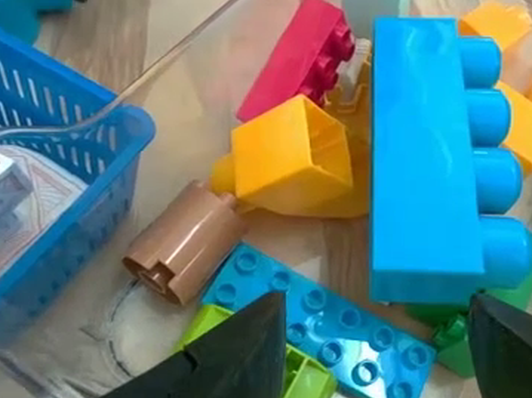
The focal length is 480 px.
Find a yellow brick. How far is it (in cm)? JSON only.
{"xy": [289, 145], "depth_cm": 18.5}
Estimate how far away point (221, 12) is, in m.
0.282
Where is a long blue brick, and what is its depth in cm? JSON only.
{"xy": [378, 360], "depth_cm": 19.7}
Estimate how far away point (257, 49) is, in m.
0.276
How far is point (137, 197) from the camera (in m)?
0.220
